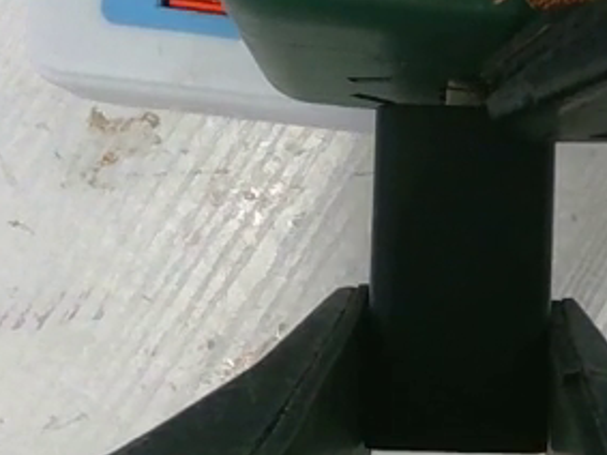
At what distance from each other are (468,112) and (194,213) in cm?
10.3

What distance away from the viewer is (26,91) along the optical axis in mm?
220

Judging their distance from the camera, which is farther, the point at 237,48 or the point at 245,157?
the point at 245,157

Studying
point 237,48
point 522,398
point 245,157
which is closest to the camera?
point 522,398

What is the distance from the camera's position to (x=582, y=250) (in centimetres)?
20.9

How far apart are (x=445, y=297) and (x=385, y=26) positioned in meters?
0.038

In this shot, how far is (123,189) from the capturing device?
221 mm

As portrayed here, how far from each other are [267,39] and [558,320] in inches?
2.18

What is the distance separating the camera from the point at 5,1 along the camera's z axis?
8.58 inches

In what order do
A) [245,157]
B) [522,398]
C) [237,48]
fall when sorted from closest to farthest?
[522,398], [237,48], [245,157]

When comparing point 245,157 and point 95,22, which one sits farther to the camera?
point 245,157

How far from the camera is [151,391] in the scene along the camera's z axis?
228mm

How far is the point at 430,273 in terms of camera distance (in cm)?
12.9

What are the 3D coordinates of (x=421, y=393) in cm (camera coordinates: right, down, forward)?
(1.3, 1.8, 10.1)

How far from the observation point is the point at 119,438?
23.1 centimetres

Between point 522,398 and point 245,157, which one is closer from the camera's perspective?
point 522,398

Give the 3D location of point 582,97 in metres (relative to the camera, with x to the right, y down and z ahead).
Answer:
(0.031, -0.014, 0.098)

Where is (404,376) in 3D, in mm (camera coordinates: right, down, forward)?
(12, 17, 105)

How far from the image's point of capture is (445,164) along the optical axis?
0.426 feet

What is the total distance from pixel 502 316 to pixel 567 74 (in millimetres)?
41

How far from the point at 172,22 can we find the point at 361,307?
7.6 centimetres

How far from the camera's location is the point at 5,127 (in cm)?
22.2
